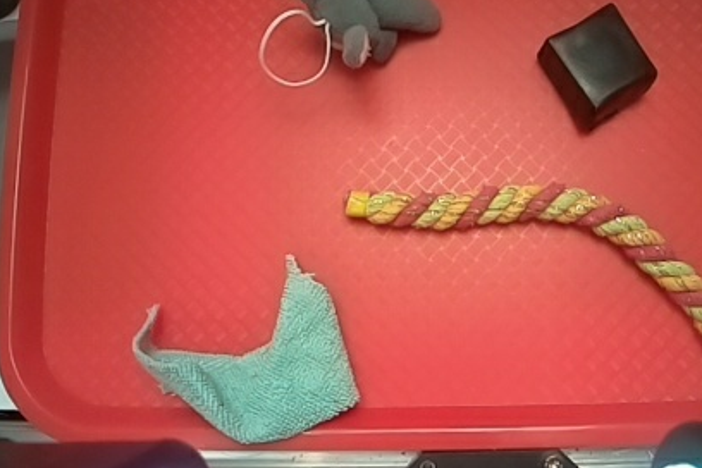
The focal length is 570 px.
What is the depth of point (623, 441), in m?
0.283
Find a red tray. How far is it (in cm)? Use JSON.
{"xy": [405, 420], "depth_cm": 29.2}
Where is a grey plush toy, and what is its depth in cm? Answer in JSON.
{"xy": [355, 11], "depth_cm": 28.7}
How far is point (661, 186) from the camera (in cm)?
30.8
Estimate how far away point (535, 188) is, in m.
0.301
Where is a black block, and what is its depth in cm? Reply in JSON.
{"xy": [597, 62], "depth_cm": 29.2}
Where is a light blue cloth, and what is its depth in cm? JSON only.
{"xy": [253, 363], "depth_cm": 29.0}
